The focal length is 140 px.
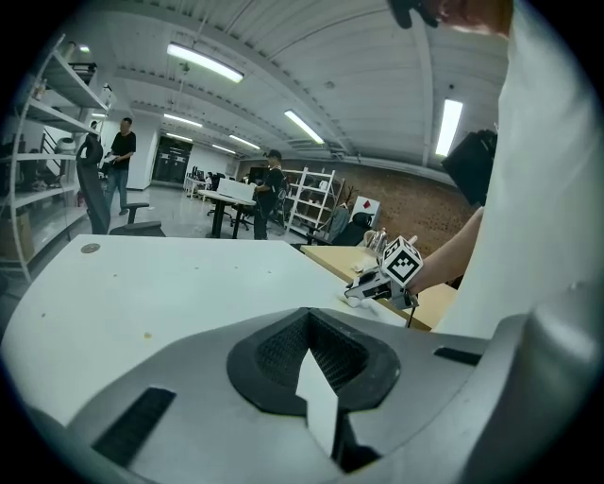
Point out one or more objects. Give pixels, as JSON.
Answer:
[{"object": "table", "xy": [142, 285]}]

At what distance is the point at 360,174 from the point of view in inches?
140.64

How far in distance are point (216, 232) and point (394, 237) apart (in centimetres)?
366.3

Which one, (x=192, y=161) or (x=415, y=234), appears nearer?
(x=415, y=234)

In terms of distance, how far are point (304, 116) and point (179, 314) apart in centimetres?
375.1

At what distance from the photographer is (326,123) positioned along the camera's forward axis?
2441 millimetres

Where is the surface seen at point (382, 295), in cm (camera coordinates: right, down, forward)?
(19.5, 14.0, 31.9)

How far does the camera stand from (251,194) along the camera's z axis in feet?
6.391

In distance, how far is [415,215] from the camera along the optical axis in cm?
277.6

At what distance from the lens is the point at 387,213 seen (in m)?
3.186

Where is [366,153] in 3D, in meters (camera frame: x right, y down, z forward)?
(1.705, -2.388, 3.420)

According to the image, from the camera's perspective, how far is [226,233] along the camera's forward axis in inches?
100.17

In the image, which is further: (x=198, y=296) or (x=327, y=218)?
(x=327, y=218)

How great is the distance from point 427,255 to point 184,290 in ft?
12.448

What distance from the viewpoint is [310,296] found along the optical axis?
1.125 ft

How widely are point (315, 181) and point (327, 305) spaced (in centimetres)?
429.9

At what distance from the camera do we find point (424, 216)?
265.6cm

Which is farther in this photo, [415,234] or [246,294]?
[415,234]
